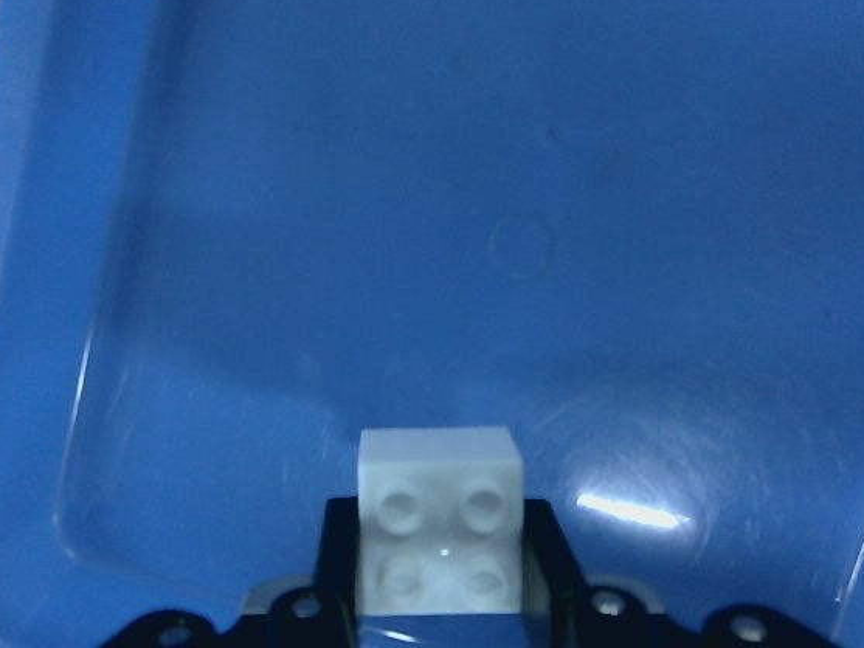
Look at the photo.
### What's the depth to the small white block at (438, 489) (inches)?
The depth is 5.5 inches.

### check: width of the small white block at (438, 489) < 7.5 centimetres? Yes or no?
yes

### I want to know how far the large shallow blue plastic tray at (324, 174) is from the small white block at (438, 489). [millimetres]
roughly 90 millimetres

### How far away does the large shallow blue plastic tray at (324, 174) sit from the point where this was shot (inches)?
Around 7.5 inches.

